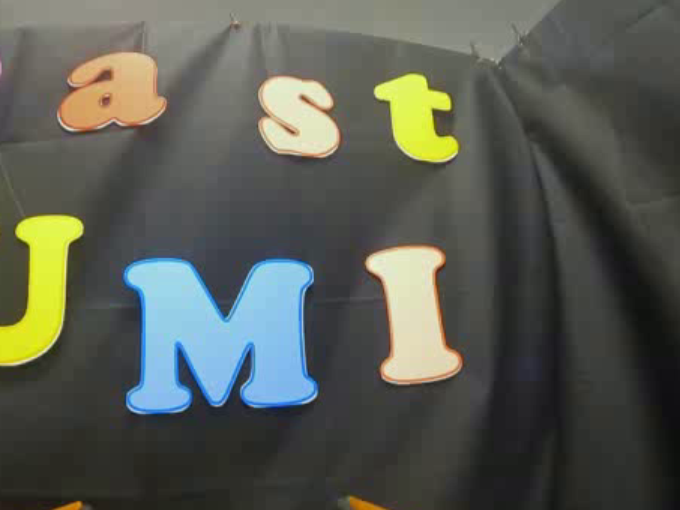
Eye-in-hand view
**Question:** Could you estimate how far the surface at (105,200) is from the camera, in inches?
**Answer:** Looks like 30.3 inches.

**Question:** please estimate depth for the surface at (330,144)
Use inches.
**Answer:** The depth is 37.0 inches.

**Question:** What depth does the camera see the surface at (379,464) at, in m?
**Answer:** I'd estimate 0.803 meters.

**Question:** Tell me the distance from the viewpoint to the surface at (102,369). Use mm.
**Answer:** 694 millimeters.

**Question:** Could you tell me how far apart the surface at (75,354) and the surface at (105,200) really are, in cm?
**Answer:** Looks like 30.8 centimeters.

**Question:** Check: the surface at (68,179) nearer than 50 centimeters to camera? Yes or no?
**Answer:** No

